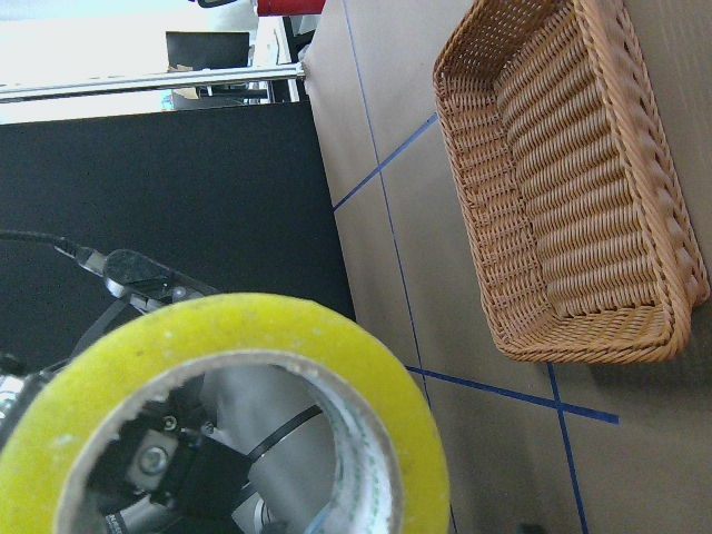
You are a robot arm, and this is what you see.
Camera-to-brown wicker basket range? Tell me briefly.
Depth: 0.488 m.

